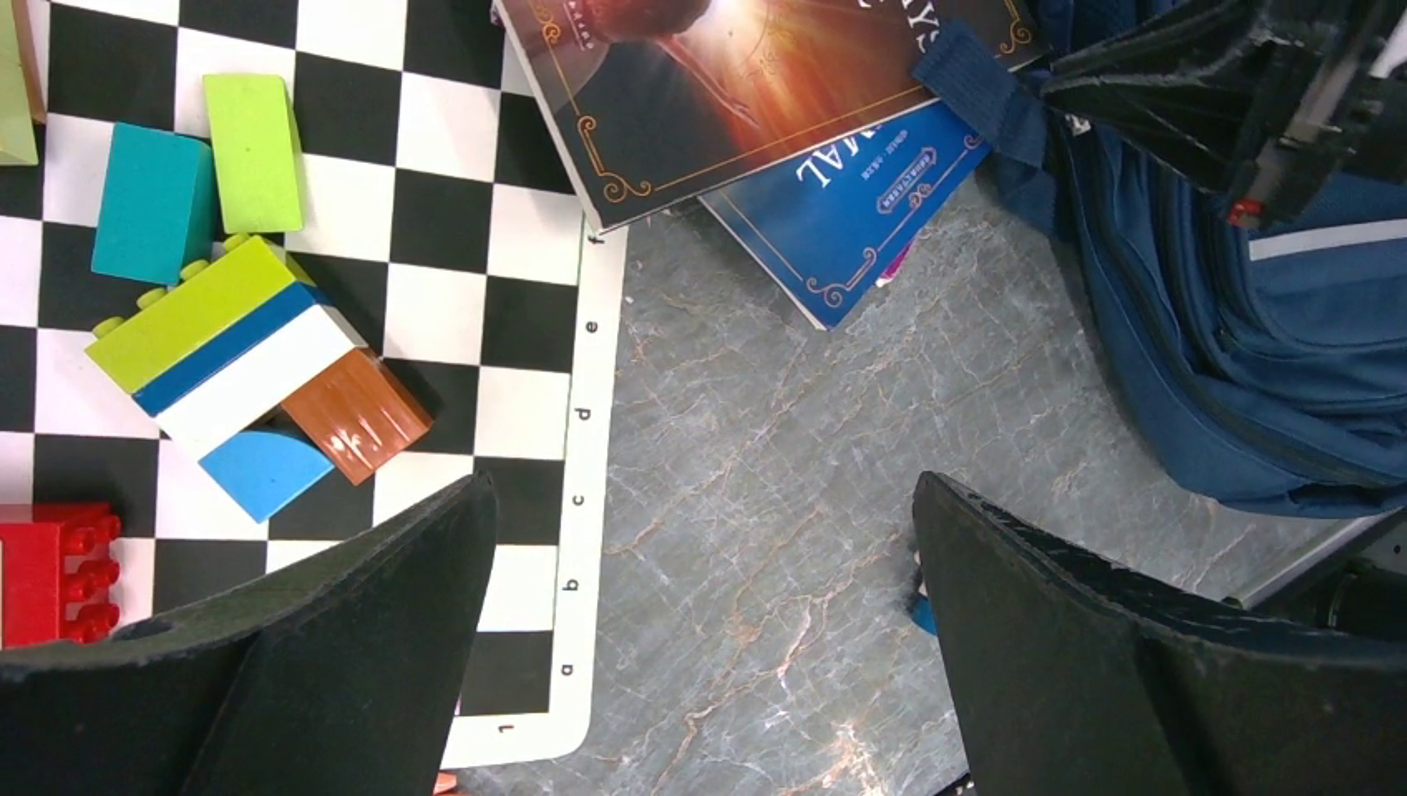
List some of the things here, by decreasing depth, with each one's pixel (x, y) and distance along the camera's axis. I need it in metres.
blue book: [827, 221], 0.298 m
black white checkered board: [447, 224], 0.285 m
brown hardcover book: [647, 106], 0.260 m
brown toy block: [355, 412], 0.252 m
green toy block: [256, 145], 0.250 m
small blue object: [262, 471], 0.244 m
blue toy block: [292, 300], 0.243 m
white toy block: [256, 383], 0.242 m
small blue object: [158, 203], 0.236 m
green toy block: [170, 325], 0.233 m
red toy block: [58, 571], 0.230 m

